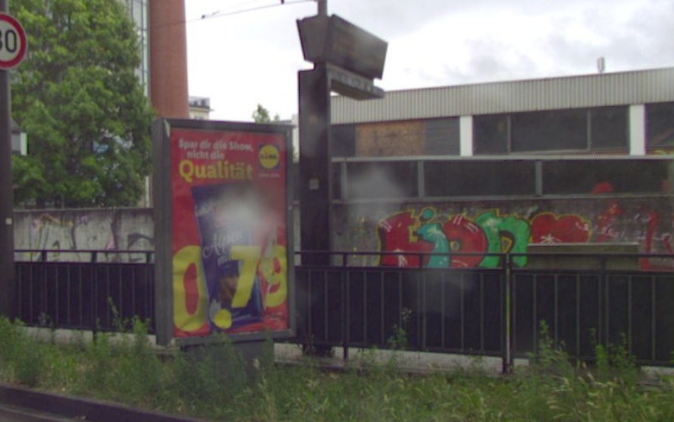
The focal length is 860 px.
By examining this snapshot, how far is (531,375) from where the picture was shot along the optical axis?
7.27 metres

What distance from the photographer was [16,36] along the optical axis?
29.2 feet

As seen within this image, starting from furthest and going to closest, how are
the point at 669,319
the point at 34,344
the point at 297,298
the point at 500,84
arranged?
the point at 500,84
the point at 34,344
the point at 297,298
the point at 669,319

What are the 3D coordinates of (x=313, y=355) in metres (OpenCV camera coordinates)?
(-0.24, 1.31, 8.09)

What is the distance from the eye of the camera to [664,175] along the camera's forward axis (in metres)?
19.9

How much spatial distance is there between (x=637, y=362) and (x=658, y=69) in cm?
1770

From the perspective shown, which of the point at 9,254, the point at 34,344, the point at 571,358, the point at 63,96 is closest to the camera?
the point at 571,358

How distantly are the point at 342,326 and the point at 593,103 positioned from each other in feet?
55.0

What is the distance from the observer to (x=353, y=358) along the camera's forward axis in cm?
797

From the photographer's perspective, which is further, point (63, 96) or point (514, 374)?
point (63, 96)

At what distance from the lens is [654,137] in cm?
2295

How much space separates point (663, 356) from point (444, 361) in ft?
5.74

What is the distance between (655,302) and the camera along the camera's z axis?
7.15 metres

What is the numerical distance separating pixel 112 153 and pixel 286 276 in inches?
1030

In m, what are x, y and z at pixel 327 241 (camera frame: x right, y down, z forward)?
(-0.11, 0.28, 8.15)

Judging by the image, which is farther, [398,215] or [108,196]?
[108,196]

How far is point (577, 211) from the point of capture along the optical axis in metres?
17.1

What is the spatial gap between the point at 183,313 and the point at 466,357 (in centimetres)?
265

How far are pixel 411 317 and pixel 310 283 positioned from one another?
3.14ft

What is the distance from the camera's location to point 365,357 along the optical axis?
802cm

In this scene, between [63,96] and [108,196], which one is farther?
[108,196]

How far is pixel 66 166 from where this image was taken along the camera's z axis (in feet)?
115

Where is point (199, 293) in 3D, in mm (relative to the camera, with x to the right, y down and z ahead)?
(-1156, 673, 7101)
